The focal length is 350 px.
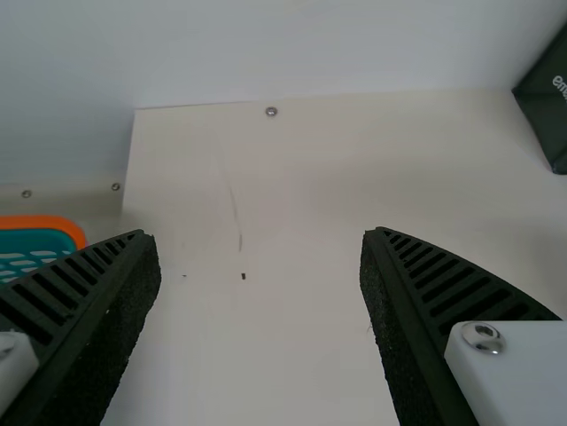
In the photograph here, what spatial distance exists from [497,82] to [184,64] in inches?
15.32

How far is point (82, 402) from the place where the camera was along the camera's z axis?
7.1 centimetres

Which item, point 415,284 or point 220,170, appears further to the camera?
point 220,170

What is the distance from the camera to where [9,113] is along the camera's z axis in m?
0.41

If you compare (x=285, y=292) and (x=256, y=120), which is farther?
(x=256, y=120)

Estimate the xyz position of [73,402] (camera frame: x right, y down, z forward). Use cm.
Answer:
(-4.2, 3.9, 6.8)

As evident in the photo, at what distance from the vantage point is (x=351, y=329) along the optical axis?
0.32 metres

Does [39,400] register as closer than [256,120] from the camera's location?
Yes

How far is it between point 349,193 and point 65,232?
280 millimetres

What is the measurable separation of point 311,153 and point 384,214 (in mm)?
109

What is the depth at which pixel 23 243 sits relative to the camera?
0.33 meters

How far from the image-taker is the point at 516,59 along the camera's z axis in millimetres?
410

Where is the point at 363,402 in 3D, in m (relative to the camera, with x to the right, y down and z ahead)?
(0.069, 0.166, 0.293)

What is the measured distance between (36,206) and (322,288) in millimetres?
470

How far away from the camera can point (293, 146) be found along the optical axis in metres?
0.41

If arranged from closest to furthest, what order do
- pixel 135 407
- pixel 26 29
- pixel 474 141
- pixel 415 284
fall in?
pixel 415 284 → pixel 135 407 → pixel 26 29 → pixel 474 141

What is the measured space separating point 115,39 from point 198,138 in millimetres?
129

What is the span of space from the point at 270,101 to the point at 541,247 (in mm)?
342

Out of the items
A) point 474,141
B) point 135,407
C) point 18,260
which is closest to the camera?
point 135,407

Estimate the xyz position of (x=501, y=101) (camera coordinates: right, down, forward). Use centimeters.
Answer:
(27.9, -13.5, 43.7)

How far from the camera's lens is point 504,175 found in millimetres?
390

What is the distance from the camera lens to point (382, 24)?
0.36m

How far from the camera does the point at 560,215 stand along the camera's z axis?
369 millimetres
